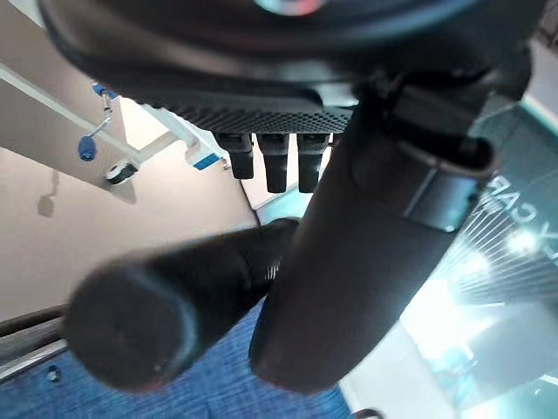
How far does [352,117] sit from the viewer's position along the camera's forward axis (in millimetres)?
65

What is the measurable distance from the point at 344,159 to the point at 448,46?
0.092 ft

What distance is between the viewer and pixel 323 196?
0.068m

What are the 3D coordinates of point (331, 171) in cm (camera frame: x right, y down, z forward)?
(1.0, -1.2, 6.7)

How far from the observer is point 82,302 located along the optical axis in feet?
0.194

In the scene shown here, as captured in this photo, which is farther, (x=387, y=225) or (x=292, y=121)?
(x=292, y=121)

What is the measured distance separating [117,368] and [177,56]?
0.225 feet

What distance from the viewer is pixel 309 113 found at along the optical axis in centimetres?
7.2

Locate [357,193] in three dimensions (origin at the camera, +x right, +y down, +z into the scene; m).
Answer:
(0.015, -0.006, 0.061)

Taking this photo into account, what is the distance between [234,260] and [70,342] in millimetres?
44

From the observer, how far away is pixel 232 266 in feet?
0.275

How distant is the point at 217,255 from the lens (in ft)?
0.268

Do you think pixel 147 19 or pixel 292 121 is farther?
pixel 292 121

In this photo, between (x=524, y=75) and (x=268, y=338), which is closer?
(x=524, y=75)

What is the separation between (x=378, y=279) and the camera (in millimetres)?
65

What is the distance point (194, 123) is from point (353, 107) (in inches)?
2.19

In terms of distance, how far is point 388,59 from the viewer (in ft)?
0.168

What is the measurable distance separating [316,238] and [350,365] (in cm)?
4.1

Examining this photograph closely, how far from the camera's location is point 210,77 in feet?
0.179

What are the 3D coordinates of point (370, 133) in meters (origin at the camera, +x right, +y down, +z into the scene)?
(0.017, -0.019, 0.058)

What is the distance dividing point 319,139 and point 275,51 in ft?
0.262
